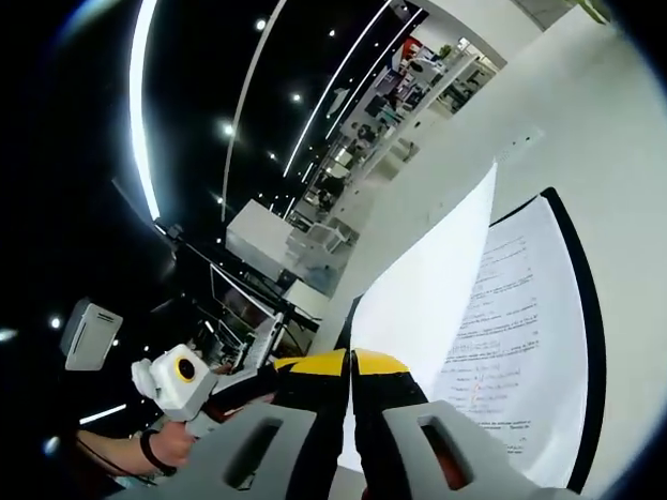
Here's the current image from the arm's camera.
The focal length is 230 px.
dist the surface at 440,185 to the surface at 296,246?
148.8 inches
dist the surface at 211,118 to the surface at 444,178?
127.2 inches
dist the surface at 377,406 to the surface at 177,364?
8.1 inches
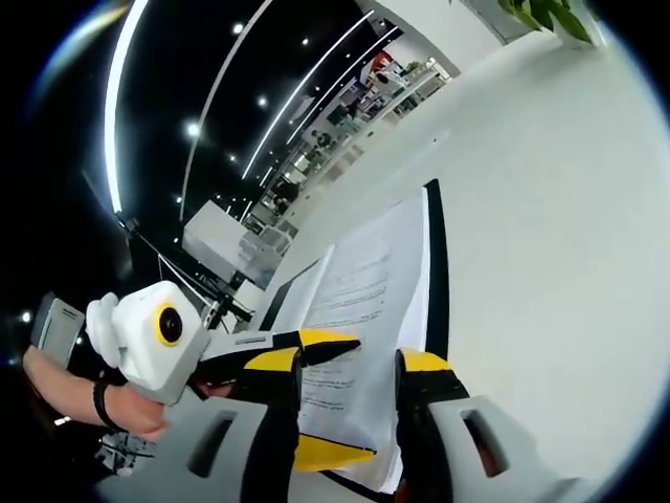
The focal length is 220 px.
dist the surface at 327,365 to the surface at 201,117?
136.3 inches
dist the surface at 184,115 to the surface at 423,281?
136.7 inches
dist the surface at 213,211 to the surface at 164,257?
183.6 inches
